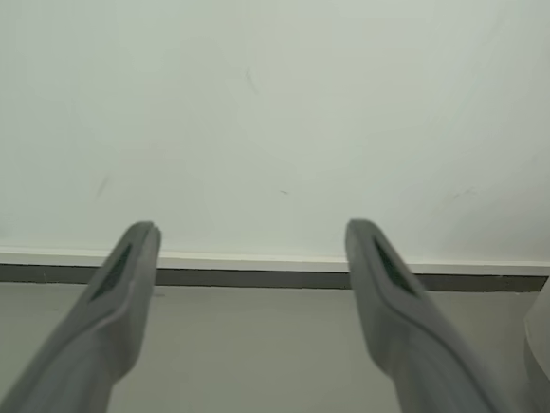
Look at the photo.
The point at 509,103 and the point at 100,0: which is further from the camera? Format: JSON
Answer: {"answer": "point at 509,103"}
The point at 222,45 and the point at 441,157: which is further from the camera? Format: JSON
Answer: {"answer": "point at 441,157"}
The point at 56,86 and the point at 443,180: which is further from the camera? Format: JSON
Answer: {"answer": "point at 443,180"}
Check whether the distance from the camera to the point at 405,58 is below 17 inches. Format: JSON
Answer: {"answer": false}
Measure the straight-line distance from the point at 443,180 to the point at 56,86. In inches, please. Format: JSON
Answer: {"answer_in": 23.6}
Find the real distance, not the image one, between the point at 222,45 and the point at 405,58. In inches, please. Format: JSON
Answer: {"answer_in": 9.9}
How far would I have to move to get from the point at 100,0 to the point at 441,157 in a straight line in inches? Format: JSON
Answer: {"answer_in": 21.2}
